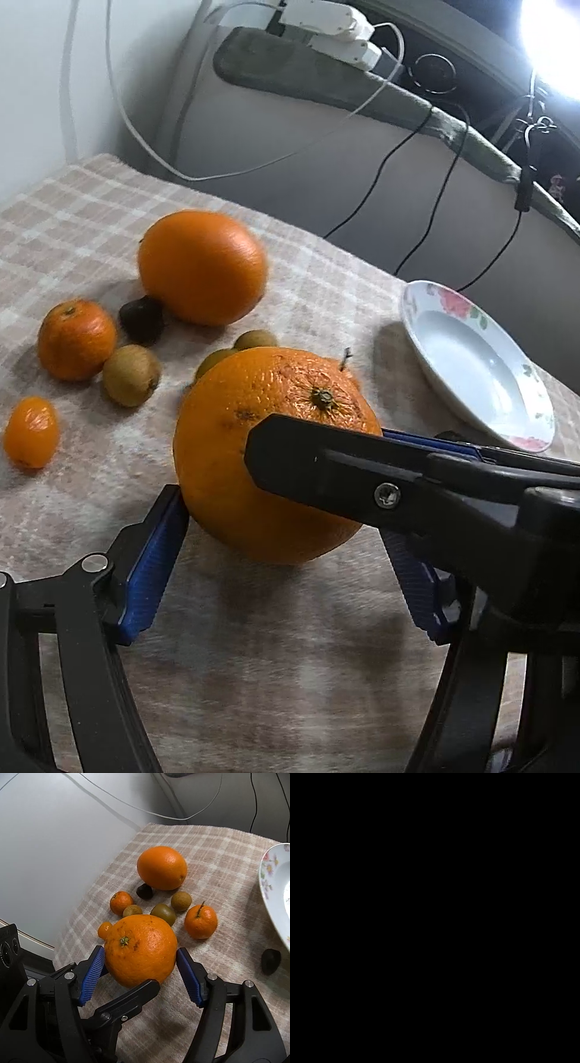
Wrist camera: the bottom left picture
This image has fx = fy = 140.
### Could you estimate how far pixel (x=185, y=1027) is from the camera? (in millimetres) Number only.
105

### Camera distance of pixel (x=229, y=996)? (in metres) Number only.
0.062

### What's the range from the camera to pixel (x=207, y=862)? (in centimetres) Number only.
19.2

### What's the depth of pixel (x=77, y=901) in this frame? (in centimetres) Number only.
33.0

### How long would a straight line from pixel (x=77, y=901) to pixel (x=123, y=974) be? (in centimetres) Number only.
29.2

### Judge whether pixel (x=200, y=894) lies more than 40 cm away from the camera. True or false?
False.

